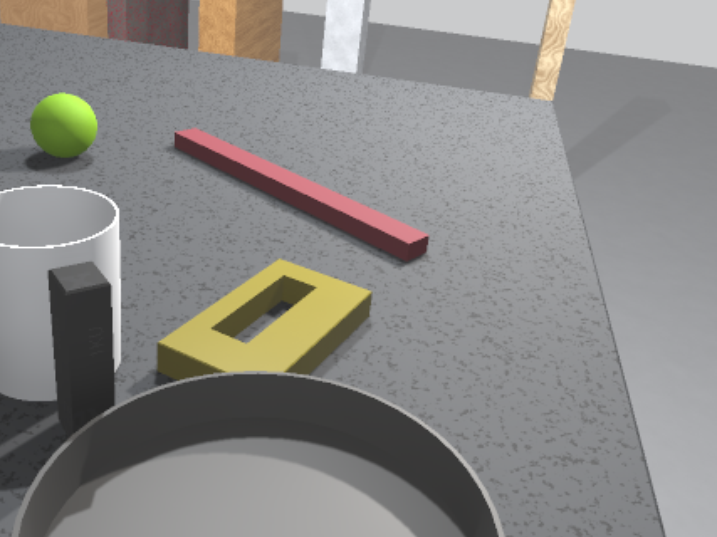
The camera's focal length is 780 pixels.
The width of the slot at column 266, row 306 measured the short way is 0.02 m.
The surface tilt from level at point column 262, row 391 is 87°.
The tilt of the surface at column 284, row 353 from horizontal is 0°.
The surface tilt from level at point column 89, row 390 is 90°.
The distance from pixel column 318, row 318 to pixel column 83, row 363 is 0.11 m.
